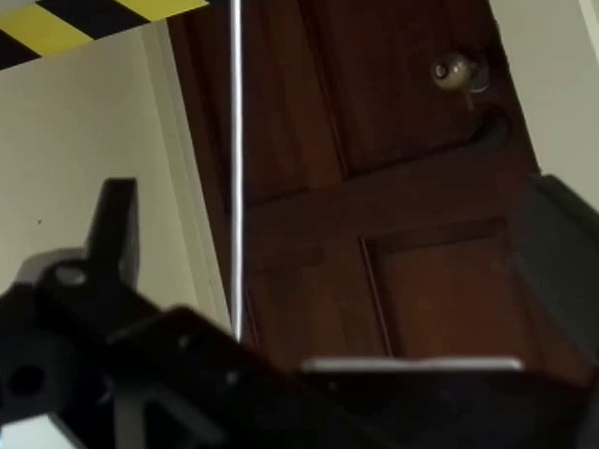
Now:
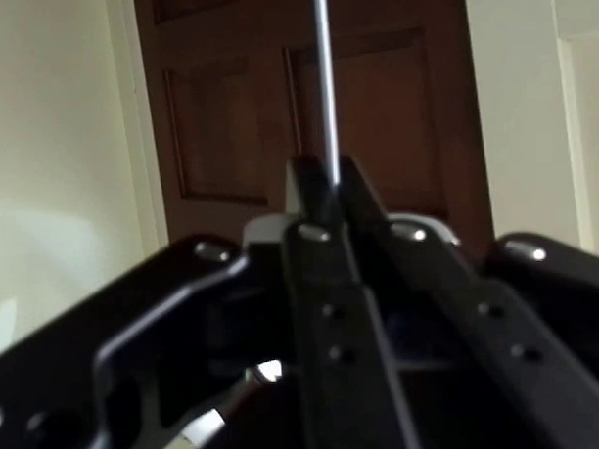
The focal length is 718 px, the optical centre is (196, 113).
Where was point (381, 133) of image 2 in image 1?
[475, 328]
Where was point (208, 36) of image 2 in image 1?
[280, 226]
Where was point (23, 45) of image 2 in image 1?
hidden
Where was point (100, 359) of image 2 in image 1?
on the gripper
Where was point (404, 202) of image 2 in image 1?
hidden
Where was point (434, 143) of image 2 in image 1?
[535, 340]
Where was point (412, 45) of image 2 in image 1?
[495, 236]
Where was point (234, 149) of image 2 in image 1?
[317, 343]
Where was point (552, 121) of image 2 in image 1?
out of view
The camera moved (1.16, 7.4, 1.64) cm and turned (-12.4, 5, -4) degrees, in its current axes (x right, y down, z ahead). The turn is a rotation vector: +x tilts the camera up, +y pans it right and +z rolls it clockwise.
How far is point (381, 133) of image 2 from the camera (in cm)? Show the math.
Match in image 1: (475, 328)
Lens distortion: small
With the camera's turn undone = (475, 328) rotated by (12.4, -5, 4) degrees = (386, 178)
Disparity in y = 178 - 133 = 45 px
Pixels from centre = 178 - 113 = 65 px
Depth = (focal length * move down - pixels from centre * move ahead) / disparity = (718 * 7.4 - 65 * 1.64) / 45 = (5313.2 - 106.6) / 45 = 5206.6 / 45 = 115.7 cm
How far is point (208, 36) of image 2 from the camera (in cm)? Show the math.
Match in image 1: (280, 226)
Lens distortion: small
With the camera's turn undone = (280, 226) rotated by (12.4, -5, 4) degrees = (214, 73)
Disparity in y = 73 - 36 = 37 px
Pixels from centre = 73 - 113 = -40 px
Depth = (focal length * move down - pixels from centre * move ahead) / disparity = (718 * 7.4 - (-40) * 1.64) / 37 = (5313.2 - (-65.6)) / 37 = 5378.8 / 37 = 145.4 cm
